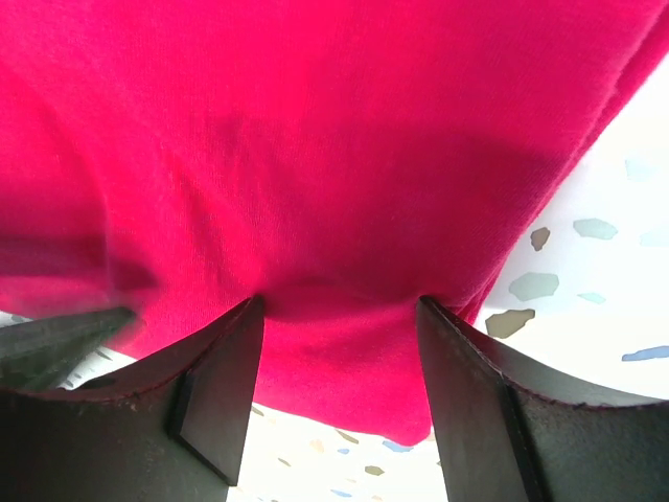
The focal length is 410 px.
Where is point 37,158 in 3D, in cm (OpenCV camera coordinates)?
(-11.3, -3.7, 15.1)

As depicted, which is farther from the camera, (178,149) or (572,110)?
(178,149)

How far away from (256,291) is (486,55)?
4.19 inches

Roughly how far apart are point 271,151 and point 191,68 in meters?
0.031

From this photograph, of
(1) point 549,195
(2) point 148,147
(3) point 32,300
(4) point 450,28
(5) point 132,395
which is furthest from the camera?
(3) point 32,300

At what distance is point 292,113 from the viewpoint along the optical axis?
0.115 metres

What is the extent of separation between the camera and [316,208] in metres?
0.128

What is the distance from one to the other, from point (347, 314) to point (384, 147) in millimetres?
62

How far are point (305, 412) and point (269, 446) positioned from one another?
0.127 metres

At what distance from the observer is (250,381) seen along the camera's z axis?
0.128 metres

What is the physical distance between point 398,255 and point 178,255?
0.273 feet

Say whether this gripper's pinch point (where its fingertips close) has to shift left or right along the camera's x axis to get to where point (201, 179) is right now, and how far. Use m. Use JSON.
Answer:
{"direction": "left", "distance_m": 0.045}

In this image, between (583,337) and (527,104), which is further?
(583,337)

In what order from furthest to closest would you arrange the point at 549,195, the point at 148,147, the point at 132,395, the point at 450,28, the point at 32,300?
1. the point at 32,300
2. the point at 148,147
3. the point at 549,195
4. the point at 450,28
5. the point at 132,395

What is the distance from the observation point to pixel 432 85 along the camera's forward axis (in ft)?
0.334

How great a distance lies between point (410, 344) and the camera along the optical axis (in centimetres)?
15.1

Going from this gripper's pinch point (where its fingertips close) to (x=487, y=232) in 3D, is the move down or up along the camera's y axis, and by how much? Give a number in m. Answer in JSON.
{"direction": "up", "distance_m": 0.025}

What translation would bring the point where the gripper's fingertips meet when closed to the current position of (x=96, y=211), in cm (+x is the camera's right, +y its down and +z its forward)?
(-9.6, -3.6, 1.2)

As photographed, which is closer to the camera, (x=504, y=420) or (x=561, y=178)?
(x=504, y=420)

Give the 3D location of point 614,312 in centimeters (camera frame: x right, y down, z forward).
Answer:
(8.8, 1.8, 13.3)

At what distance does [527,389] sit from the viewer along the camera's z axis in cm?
6.7

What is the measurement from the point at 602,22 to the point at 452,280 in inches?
2.92

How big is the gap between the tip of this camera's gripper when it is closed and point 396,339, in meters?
0.024

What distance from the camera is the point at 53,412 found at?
4.4cm

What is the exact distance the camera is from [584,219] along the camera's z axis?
0.383 ft

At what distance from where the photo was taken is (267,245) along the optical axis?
0.141 meters

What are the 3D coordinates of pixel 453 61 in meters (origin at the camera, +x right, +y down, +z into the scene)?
(0.026, -0.047, 0.097)
